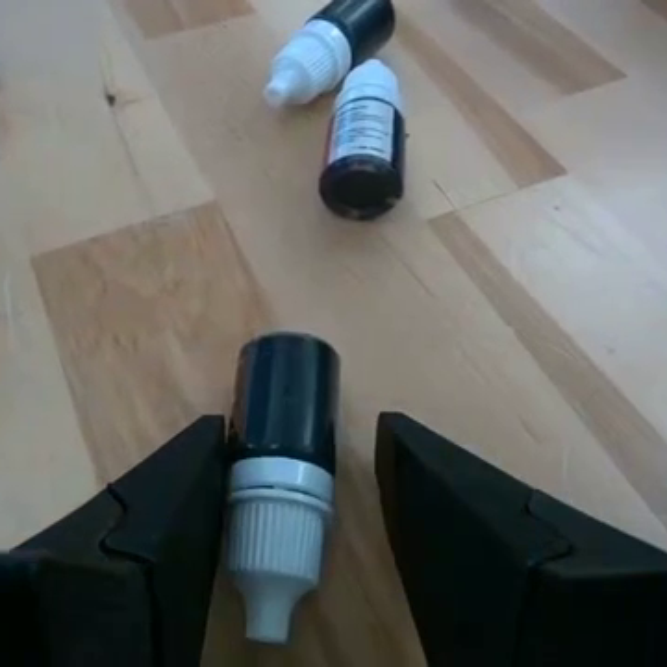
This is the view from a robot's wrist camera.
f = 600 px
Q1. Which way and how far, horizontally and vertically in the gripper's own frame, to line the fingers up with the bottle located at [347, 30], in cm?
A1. Go 1.6 cm right and 7.9 cm up.

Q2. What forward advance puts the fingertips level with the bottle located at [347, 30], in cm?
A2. 8.3 cm forward.

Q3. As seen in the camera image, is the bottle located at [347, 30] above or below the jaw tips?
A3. In the camera image, the bottle located at [347, 30] is above the jaw tips.

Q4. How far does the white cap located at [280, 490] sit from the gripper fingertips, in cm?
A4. About 1.9 cm straight-line.

